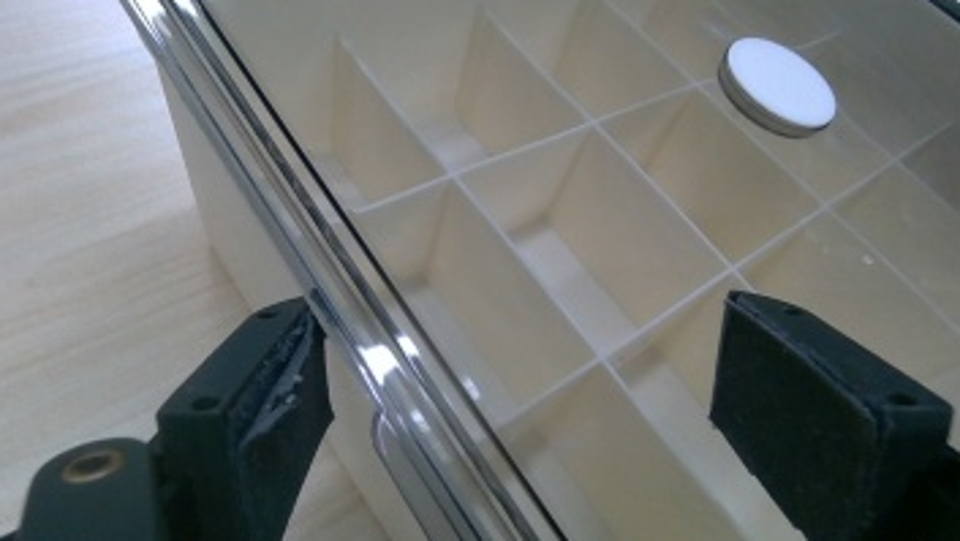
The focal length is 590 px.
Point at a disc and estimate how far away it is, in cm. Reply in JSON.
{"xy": [779, 85], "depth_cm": 23.7}
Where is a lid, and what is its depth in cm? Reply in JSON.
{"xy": [338, 305], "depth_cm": 9.8}
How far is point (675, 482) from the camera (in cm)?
13.9
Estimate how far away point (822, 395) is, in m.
0.07
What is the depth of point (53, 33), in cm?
21.7
